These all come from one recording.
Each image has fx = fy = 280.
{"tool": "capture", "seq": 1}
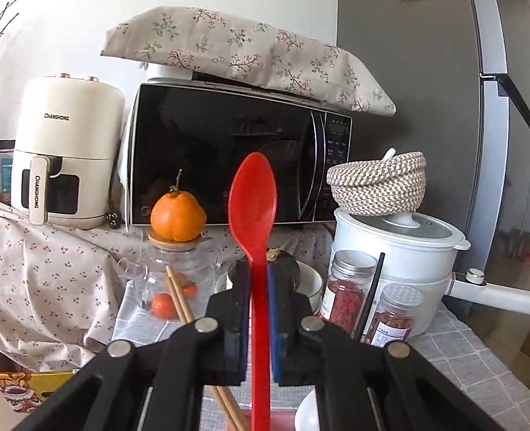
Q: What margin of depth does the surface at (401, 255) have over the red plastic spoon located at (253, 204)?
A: 20.6 centimeters
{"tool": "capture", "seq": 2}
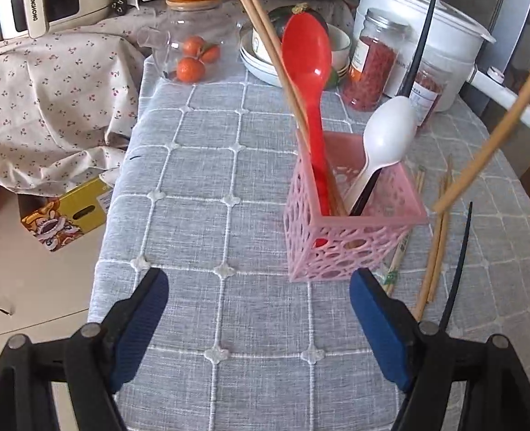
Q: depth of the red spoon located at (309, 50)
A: 13.2 centimeters
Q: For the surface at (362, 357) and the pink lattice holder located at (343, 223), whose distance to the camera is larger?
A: the surface at (362, 357)
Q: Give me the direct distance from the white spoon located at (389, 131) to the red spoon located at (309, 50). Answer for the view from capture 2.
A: 7.5 centimeters
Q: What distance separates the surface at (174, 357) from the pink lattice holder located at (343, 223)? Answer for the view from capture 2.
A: 15.4 centimeters
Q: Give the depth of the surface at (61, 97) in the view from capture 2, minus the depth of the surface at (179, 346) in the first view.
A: 28.5 centimeters
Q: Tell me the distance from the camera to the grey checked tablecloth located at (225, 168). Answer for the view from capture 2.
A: 28.6 centimeters
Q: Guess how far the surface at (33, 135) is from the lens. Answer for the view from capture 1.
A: 36.5 centimeters
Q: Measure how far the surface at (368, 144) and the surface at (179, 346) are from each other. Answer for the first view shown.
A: 80.5 centimeters
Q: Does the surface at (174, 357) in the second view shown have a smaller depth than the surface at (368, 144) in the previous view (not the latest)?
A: yes
